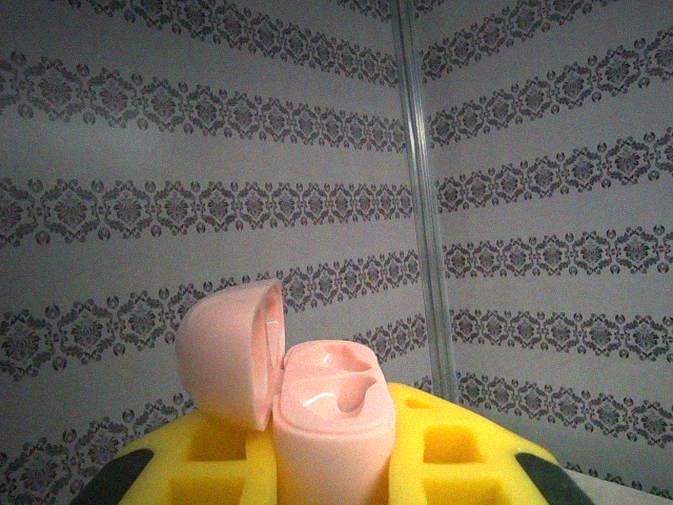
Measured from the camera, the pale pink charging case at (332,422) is 2.4 in away.
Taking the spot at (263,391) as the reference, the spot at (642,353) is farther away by 21.9 in.
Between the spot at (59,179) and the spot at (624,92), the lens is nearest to the spot at (59,179).
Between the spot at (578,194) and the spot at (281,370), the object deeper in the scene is the spot at (578,194).
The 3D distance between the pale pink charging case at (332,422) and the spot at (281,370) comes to 0.9 in.
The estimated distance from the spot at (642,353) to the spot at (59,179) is 32.5 in.
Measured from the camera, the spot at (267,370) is 2.9 in away.
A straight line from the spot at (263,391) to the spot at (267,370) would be 0.2 in long.
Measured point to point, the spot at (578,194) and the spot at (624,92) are 6.3 in apart.
